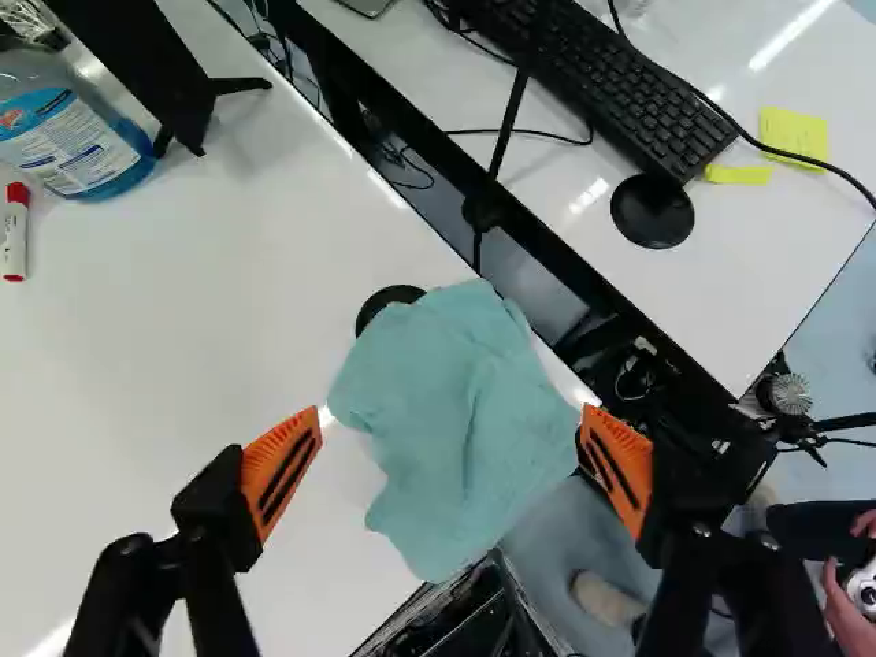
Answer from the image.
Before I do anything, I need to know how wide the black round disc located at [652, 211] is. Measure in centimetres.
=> Best guess: 8.9 centimetres.
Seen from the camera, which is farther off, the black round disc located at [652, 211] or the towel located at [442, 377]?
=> I'd go with the black round disc.
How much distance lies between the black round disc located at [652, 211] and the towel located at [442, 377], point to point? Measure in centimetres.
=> Estimated: 28.6 centimetres.
